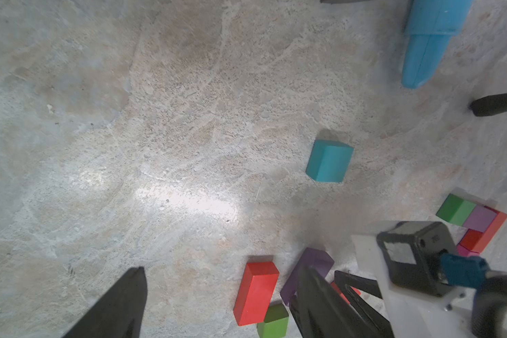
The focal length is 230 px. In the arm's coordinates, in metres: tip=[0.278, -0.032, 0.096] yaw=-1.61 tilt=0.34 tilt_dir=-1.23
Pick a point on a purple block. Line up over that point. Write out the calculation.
Purple block: pixel (481, 217)
Where the gripper would land: (188, 179)
Offset right in the picture ≈ 0.356 m
Offset up in the picture ≈ -0.097 m
Picture right, in the arm's axes = (cos(yaw), sin(yaw)) = (cos(-1.61), sin(-1.61)) = (-0.039, -0.999)
Picture up, in the arm's axes = (-sin(yaw), cos(yaw)) = (0.999, -0.039)
Move = offset right × picture right + offset up × picture up = 0.356 × (-0.039, -0.999) + (-0.097) × (0.999, -0.039) = (-0.111, -0.352) m
New position = tip + move = (0.278, -0.032) + (-0.111, -0.352) = (0.167, -0.384) m
Length of the move = √((-0.111)² + (-0.352)²) = 0.369 m
Lined up already (within 0.02 m)? 0.369 ≥ 0.02, so no
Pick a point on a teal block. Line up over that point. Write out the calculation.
Teal block: pixel (331, 155)
Where the gripper would land: (188, 179)
Offset right in the picture ≈ 0.112 m
Offset up in the picture ≈ 0.010 m
Picture right, in the arm's axes = (cos(yaw), sin(yaw)) = (cos(-1.61), sin(-1.61)) = (-0.039, -0.999)
Picture up, in the arm's axes = (-sin(yaw), cos(yaw)) = (0.999, -0.039)
Move = offset right × picture right + offset up × picture up = 0.112 × (-0.039, -0.999) + 0.010 × (0.999, -0.039) = (0.006, -0.112) m
New position = tip + move = (0.278, -0.032) + (0.006, -0.112) = (0.284, -0.144) m
Length of the move = √(0.006² + (-0.112)²) = 0.112 m
Lined up already (within 0.02 m)? 0.112 ≥ 0.02, so no
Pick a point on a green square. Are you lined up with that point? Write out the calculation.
Green square: pixel (456, 209)
Where the gripper would land: (188, 179)
Offset right in the picture ≈ 0.302 m
Offset up in the picture ≈ -0.075 m
Picture right, in the arm's axes = (cos(yaw), sin(yaw)) = (cos(-1.61), sin(-1.61)) = (-0.039, -0.999)
Picture up, in the arm's axes = (-sin(yaw), cos(yaw)) = (0.999, -0.039)
Move = offset right × picture right + offset up × picture up = 0.302 × (-0.039, -0.999) + (-0.075) × (0.999, -0.039) = (-0.087, -0.299) m
New position = tip + move = (0.278, -0.032) + (-0.087, -0.299) = (0.191, -0.331) m
Length of the move = √((-0.087)² + (-0.299)²) = 0.311 m
Lined up (within 0.02 m)? 0.311 ≥ 0.02, so no
